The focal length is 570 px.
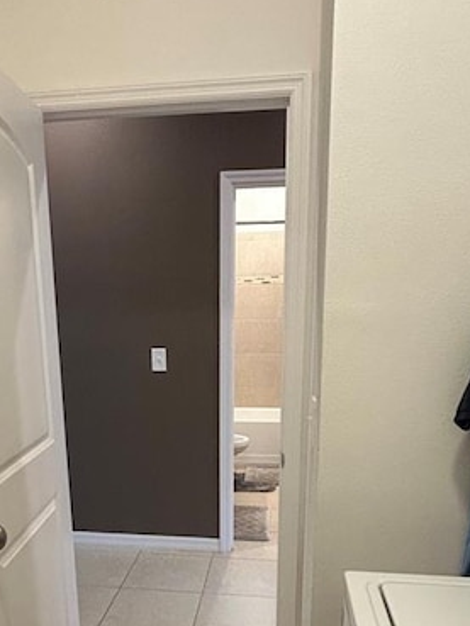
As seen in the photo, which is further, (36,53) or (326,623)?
(36,53)

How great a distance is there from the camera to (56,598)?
168 centimetres

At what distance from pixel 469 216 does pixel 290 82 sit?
0.83 meters

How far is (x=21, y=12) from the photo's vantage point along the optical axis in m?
1.92

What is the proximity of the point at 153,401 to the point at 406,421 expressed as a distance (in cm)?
207

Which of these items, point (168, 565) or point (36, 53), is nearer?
point (36, 53)

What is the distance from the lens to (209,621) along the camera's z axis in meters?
2.36

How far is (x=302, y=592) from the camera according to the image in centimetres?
172

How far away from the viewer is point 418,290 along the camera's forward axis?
122 cm

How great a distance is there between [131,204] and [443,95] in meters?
2.07

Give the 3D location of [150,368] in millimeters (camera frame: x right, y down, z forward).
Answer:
(-470, 339, 3097)

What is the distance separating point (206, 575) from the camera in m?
2.79

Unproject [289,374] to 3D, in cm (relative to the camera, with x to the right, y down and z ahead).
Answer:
(17, 22, 187)

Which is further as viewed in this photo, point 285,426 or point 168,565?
point 168,565

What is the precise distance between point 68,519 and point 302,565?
83 centimetres

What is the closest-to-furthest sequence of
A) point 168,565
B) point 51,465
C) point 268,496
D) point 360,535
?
point 360,535 < point 51,465 < point 168,565 < point 268,496

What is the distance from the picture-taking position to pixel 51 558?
5.46ft

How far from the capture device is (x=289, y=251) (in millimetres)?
1898

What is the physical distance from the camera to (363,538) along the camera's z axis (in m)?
1.22

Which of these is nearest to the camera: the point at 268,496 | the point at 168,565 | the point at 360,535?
the point at 360,535

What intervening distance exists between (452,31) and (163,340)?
6.92ft

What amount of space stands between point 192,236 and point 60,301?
79 cm

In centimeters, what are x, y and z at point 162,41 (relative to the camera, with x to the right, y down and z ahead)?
(-23, -73, 189)
